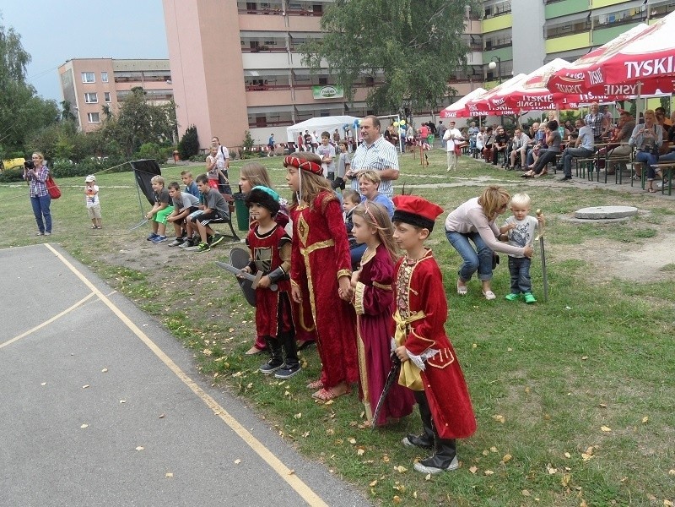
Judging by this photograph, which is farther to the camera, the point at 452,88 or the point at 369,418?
the point at 452,88

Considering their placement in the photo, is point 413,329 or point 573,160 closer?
point 413,329

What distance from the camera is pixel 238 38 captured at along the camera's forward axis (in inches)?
2025

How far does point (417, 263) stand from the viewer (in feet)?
11.8

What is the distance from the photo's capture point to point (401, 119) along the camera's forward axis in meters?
44.1

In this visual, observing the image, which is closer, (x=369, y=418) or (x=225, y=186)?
(x=369, y=418)

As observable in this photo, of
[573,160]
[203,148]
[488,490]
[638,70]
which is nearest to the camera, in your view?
[488,490]

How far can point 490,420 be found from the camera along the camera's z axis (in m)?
4.23

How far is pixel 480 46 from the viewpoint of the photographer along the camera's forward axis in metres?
61.1

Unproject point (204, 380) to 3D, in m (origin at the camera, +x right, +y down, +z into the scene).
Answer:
(-1.24, 1.18, 5.59)

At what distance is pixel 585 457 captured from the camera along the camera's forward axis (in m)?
3.67

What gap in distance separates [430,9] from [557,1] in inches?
471

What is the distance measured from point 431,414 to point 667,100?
41.3 meters

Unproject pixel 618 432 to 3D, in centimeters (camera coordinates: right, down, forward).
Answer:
(185, 117, 394)

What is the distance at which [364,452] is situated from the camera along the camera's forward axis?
398cm

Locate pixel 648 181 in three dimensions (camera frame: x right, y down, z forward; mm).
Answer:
(6701, -1555, 12938)

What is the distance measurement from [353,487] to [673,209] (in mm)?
9470

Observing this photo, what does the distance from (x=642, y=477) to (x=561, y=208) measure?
914cm

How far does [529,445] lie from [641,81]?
11705 mm

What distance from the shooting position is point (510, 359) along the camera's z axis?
5188mm

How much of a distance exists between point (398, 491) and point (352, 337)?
1.45 metres

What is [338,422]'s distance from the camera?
4.44 meters

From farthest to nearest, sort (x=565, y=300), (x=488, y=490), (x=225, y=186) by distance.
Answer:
(x=225, y=186) → (x=565, y=300) → (x=488, y=490)
